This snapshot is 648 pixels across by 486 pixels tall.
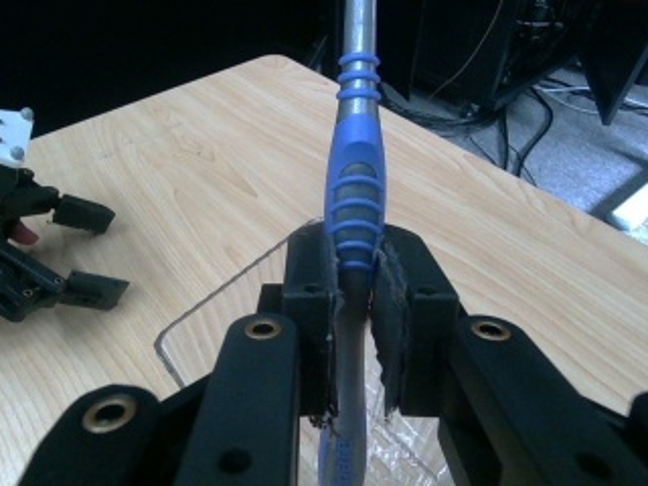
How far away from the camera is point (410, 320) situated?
76mm

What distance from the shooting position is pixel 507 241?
0.35 m

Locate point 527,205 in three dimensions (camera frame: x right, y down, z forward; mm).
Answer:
(174, -32, 384)

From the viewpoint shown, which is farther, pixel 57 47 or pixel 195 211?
pixel 57 47

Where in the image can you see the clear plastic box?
(213,335)

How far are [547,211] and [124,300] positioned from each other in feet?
1.14

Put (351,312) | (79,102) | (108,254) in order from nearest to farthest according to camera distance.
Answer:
(351,312), (108,254), (79,102)

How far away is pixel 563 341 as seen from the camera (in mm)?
289

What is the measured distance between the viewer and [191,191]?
0.40 metres

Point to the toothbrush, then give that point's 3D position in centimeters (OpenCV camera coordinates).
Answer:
(355, 191), at (0.7, -1.1, 9.6)

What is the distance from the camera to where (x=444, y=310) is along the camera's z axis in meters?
0.08

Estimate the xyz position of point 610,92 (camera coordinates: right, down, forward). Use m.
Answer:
(0.920, -0.486, 1.442)

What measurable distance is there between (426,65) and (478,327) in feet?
5.93

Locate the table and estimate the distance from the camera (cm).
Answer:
[183, 160], 42.8 cm

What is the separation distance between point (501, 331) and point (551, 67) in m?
1.95

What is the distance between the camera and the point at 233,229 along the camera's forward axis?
0.36m

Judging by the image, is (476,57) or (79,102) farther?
(476,57)

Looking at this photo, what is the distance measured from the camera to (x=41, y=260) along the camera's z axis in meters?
0.34

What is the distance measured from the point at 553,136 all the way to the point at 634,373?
5.089 ft

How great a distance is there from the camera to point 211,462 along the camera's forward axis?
0.158ft
